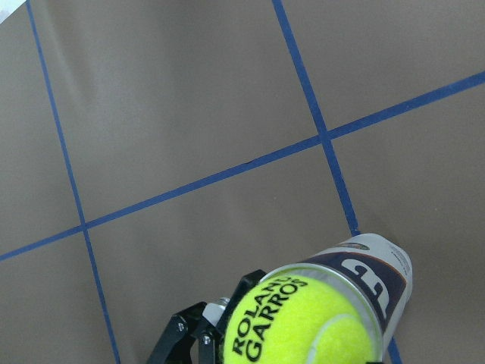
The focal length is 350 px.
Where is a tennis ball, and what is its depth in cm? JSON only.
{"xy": [293, 318], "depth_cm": 12.1}
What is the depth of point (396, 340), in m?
0.357
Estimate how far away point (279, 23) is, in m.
0.396
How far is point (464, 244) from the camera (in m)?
0.326
